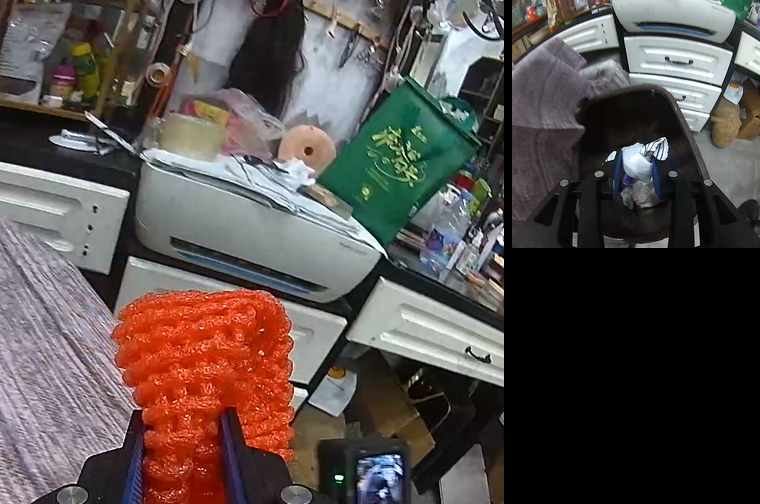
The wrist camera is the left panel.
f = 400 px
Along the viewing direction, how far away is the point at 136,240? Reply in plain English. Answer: The camera is 64.2 cm from the point at 136,240.
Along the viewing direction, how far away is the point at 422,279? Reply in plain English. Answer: The camera is 75.4 cm from the point at 422,279.
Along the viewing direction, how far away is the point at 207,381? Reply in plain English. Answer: The camera is 10.0 cm from the point at 207,381.
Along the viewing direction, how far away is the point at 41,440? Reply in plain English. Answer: The camera is 18.4 cm from the point at 41,440.
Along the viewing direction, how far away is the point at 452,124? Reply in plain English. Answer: The camera is 70.5 cm from the point at 452,124.
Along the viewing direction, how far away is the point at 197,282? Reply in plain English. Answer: The camera is 67.7 cm from the point at 197,282.
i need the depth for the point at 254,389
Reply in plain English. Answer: The point at 254,389 sits about 11.7 cm away.
